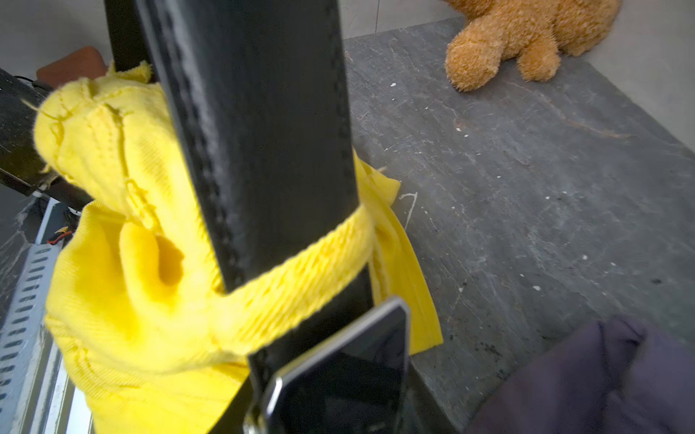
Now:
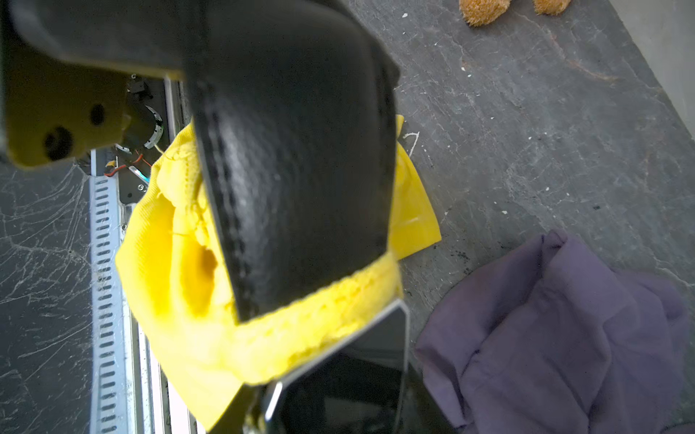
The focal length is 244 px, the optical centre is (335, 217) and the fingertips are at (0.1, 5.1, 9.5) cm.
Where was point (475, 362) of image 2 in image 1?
out of view
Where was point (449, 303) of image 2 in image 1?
[482, 426]
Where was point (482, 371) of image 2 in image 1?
out of view
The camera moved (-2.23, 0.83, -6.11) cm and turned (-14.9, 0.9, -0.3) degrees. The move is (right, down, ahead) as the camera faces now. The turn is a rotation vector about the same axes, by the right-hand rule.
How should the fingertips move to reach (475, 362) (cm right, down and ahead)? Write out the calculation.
Match in image 1: out of view, so can't triangulate
Depth ≈ 27.3 cm
Right of the camera ≈ 15.9 cm
Down from the camera ≈ 15.3 cm
Offset = (right, down, depth) - fingertips = (15.9, 15.3, 27.3) - (0.1, 5.1, 9.5) = (15.8, 10.2, 17.8) cm
If I closed now, would that point be between the fingertips? no
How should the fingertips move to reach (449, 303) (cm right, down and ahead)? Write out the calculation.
Match in image 1: (482, 426)
Lens distortion: small
Corrected for the turn = (482, 426) rotated by (14.9, -0.9, 0.3) degrees = (454, 334)
Shift in y = 334 - 303 = 31 px
Pixels from centre = 334 - 217 = 117 px
Depth = (focal length * move down - pixels from centre * move ahead) / shift = (244 * 0.83 - 117 * (-6.11)) / 31 = (202.52 - (-714.87)) / 31 = 917.39 / 31 = 29.6 cm
Right of the camera ≈ 13.9 cm
Down from the camera ≈ 9.8 cm
Offset = (right, down, depth) - fingertips = (13.9, 9.8, 29.6) - (0.1, 5.1, 9.5) = (13.8, 4.7, 20.1) cm
If I closed now, would that point be between the fingertips? no
